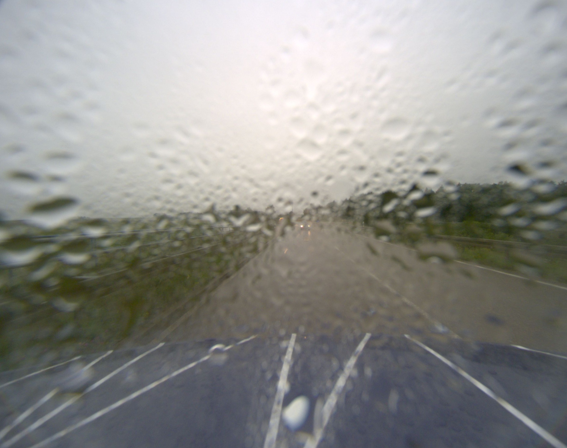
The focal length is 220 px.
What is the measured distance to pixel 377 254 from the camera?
1014 centimetres

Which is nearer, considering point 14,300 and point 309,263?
point 14,300

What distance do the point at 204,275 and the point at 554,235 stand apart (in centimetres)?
10194

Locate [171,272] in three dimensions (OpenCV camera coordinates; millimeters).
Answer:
(-2455, 1079, 4999)

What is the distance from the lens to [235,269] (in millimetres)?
7794

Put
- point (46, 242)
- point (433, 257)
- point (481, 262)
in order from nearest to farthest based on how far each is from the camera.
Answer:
point (46, 242) < point (481, 262) < point (433, 257)

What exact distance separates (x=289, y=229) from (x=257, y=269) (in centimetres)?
3247

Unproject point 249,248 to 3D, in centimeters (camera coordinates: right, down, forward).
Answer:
(-188, 134, 1250)

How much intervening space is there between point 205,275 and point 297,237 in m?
15.6

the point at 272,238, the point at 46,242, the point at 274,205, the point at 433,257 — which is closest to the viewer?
the point at 46,242

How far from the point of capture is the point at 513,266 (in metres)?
6.24

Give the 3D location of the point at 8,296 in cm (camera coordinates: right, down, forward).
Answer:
(-613, 163, 526)

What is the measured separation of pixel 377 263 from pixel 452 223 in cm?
8944

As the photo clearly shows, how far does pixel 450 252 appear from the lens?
9547 millimetres

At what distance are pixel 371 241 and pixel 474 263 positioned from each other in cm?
927

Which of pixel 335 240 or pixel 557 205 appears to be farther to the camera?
pixel 557 205

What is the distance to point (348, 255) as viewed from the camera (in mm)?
10325

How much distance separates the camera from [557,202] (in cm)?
7420

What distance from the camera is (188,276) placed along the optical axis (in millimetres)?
6445

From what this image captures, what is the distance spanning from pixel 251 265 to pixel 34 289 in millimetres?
5561

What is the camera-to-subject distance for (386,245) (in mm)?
13794

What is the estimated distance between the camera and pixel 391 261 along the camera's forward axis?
851 cm

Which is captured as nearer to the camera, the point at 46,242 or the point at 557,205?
the point at 46,242
